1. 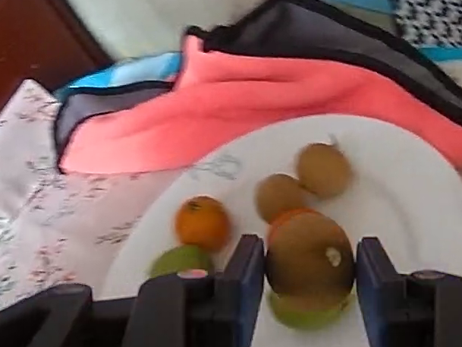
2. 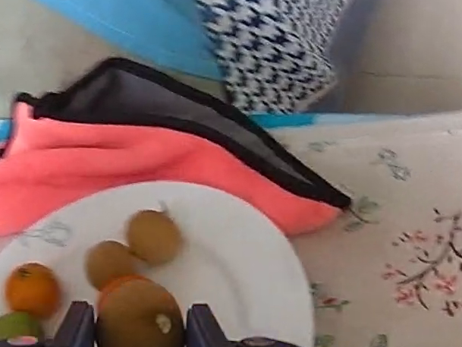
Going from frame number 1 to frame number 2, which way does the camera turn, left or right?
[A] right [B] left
A
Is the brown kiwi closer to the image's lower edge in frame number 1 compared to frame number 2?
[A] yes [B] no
B
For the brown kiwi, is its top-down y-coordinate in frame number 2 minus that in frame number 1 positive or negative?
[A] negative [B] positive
B
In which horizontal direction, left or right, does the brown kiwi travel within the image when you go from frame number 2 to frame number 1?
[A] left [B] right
B
